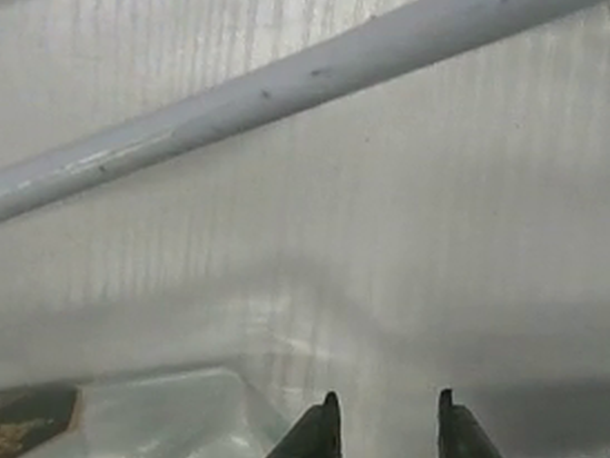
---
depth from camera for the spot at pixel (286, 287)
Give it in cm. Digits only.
18.3
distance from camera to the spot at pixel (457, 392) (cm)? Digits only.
17.9
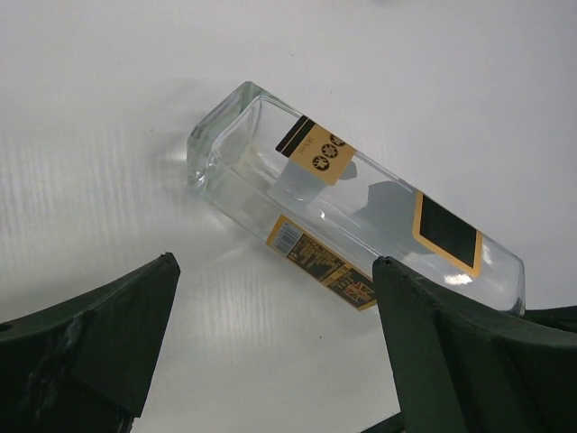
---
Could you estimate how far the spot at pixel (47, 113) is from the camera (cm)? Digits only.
20.0
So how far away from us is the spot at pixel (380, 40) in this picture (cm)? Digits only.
33.3
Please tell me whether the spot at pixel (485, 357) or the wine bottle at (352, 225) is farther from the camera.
wine bottle at (352, 225)
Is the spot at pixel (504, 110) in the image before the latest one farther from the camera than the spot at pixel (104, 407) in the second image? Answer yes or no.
Yes
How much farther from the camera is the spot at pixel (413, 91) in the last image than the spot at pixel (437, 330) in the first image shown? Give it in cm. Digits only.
17.8
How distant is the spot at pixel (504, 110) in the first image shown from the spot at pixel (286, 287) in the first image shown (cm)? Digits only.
5.7
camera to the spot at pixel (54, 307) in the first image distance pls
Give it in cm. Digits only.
19.8
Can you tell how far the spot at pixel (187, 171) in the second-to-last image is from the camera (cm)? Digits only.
18.3
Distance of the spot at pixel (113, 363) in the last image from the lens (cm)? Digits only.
9.7
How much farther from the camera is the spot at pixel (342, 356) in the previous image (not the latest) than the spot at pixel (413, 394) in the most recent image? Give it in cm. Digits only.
7.8
